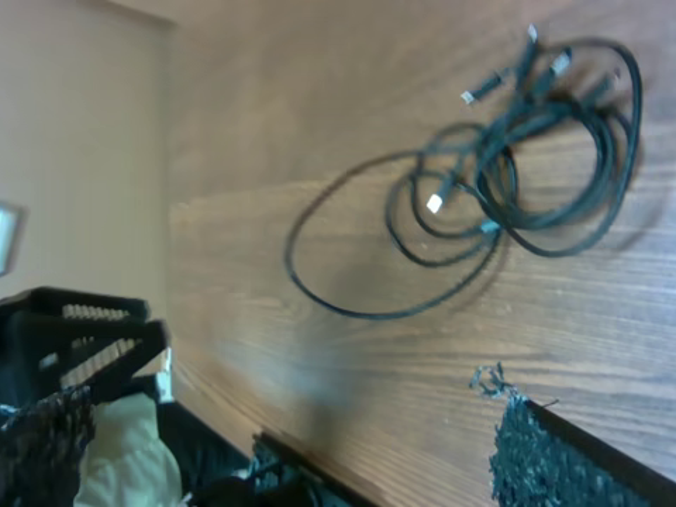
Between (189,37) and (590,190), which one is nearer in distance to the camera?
(590,190)

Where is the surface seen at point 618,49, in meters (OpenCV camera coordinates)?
(0.185, -0.135, 0.318)

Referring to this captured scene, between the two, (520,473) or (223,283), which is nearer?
(520,473)

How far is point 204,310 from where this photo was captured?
82.4 centimetres

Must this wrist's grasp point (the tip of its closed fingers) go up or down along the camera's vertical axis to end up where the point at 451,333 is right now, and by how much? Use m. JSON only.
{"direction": "down", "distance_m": 0.037}

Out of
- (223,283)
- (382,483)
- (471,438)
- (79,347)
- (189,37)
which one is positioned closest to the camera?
(79,347)

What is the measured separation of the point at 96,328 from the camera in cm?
23.3

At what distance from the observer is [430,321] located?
43.9 centimetres

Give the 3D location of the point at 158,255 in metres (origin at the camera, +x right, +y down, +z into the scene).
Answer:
(-0.384, 0.004, 0.945)

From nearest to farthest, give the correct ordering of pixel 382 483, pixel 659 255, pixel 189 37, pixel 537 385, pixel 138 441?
pixel 659 255 → pixel 537 385 → pixel 382 483 → pixel 189 37 → pixel 138 441

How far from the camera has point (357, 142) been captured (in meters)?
0.51

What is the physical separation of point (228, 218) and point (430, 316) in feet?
1.38

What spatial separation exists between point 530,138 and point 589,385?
0.18 m

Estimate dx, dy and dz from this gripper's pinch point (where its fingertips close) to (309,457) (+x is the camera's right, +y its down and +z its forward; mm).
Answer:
(-29, 228, 493)

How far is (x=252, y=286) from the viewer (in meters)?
0.69

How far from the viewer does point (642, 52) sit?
308 millimetres

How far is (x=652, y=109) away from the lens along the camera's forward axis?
30.5 centimetres

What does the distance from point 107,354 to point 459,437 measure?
31.3 centimetres

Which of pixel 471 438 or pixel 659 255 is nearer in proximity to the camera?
pixel 659 255

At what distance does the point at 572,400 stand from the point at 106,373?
31.5 centimetres

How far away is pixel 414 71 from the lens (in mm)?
446

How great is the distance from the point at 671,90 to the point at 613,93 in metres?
0.03

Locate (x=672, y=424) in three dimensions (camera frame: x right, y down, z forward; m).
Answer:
(0.206, 0.106, 0.301)

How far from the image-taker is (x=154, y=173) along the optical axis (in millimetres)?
943

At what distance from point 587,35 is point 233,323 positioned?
0.60m

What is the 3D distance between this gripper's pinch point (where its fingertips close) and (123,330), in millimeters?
186

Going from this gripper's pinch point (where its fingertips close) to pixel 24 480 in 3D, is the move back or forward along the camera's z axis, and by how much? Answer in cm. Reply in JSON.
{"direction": "back", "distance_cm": 2.5}
